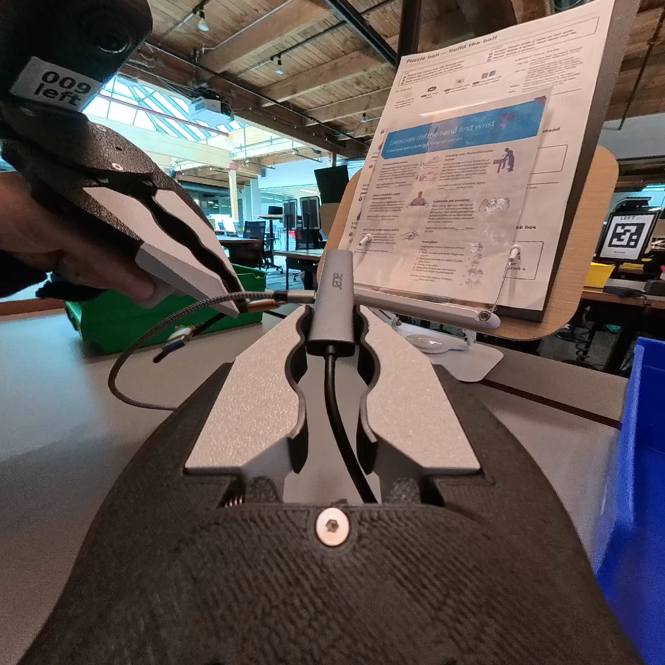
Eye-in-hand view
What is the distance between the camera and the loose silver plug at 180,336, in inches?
Roughly 6.9in from the viewpoint.
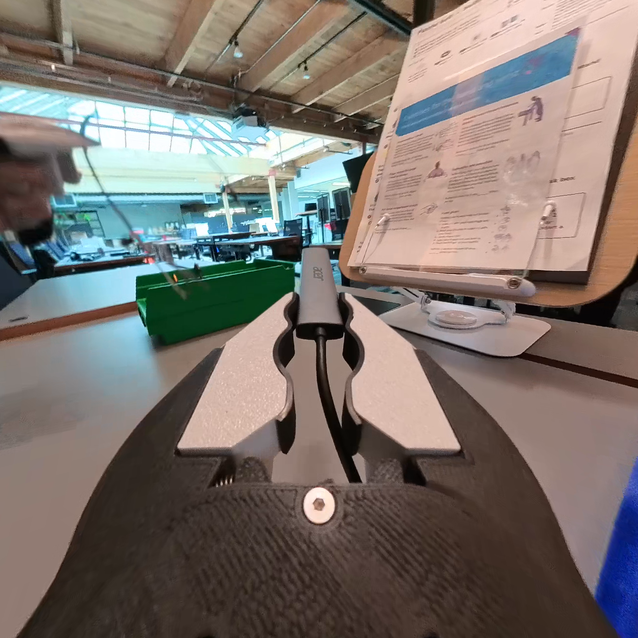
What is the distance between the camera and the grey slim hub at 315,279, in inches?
Roughly 6.0in from the viewpoint.
